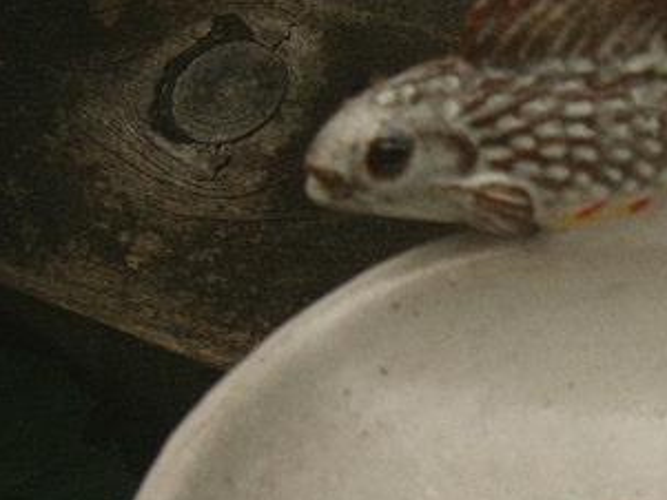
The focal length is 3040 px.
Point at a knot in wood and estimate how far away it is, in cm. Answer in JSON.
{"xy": [222, 89], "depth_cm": 41.9}
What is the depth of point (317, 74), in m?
0.417
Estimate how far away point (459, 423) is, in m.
0.355
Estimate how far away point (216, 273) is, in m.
0.402
